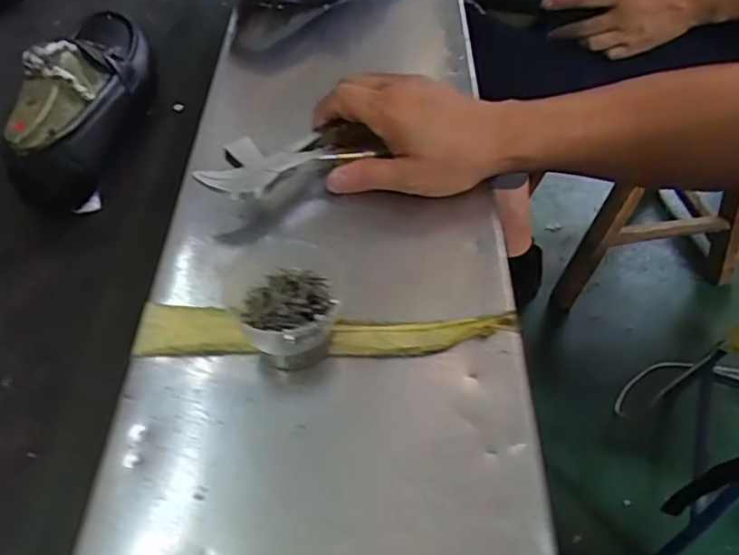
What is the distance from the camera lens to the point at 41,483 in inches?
13.61

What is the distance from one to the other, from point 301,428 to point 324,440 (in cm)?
1.4

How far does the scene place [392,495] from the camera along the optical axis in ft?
1.012

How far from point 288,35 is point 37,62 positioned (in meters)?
0.236

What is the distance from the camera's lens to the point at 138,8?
66.2 centimetres

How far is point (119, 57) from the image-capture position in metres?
0.509

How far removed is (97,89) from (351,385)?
0.330 metres

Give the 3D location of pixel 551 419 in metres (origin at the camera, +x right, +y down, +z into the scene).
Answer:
(0.329, 0.258, 1.131)

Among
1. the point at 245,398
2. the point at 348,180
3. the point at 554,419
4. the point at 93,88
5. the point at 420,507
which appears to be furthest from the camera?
the point at 554,419

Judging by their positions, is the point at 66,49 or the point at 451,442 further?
the point at 66,49

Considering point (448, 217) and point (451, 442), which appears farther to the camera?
point (448, 217)

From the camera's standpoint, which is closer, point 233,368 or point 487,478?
point 487,478

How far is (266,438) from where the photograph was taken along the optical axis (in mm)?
322

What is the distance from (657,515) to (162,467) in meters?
0.908

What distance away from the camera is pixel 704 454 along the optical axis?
39.56 inches

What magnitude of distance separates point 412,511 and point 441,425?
47 mm

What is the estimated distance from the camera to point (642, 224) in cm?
112.1

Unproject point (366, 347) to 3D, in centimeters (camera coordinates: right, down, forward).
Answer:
(-0.2, 4.0, 35.6)

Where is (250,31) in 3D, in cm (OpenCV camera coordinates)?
(-11.3, -23.4, 58.4)

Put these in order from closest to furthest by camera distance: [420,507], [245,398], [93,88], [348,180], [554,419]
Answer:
[420,507], [245,398], [348,180], [93,88], [554,419]

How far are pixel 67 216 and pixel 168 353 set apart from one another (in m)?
0.188

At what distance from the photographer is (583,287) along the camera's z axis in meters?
1.207

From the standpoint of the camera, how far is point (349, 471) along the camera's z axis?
31.5 cm
